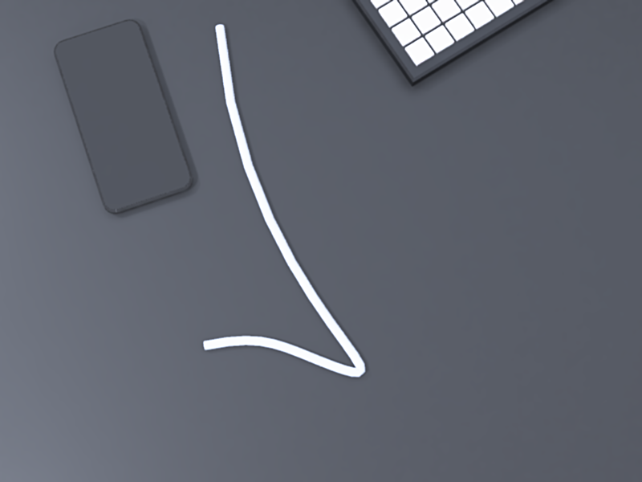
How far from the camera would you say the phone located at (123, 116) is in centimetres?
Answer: 102.6 centimetres or so.
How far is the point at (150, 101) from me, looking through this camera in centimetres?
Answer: Maybe 102.9 centimetres.
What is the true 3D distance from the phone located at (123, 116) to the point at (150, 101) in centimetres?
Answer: Approximately 2.4 centimetres.
